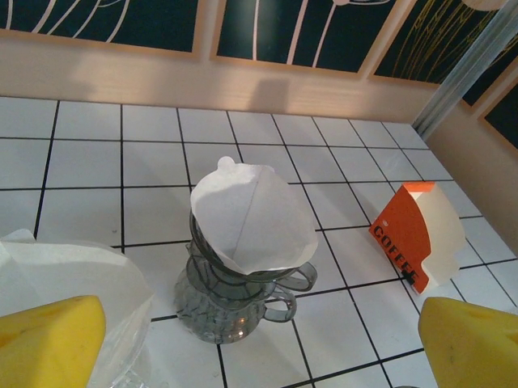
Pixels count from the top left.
the orange box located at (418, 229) left-right relation to gripper: right
remaining stroke from the jaw tips to the orange box: 30.7 cm
